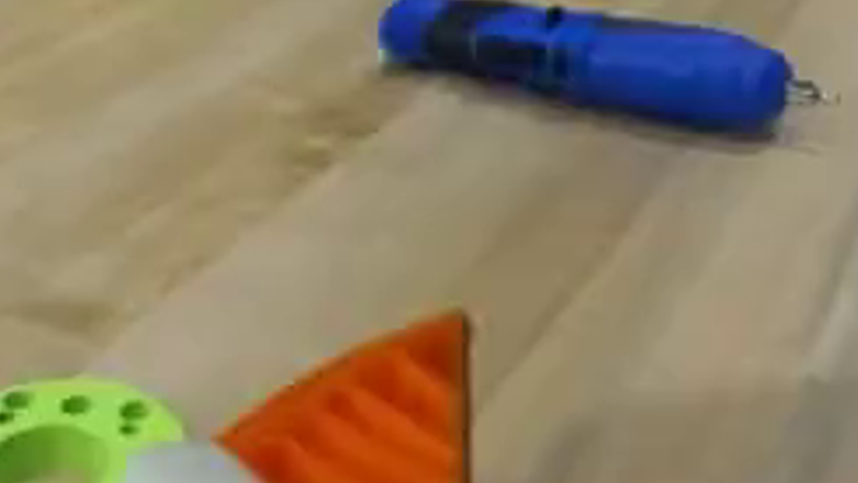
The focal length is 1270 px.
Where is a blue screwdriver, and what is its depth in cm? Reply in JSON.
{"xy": [677, 71], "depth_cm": 59.4}
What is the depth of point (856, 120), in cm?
62.8
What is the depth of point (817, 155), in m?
0.596
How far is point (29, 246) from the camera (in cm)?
51.8
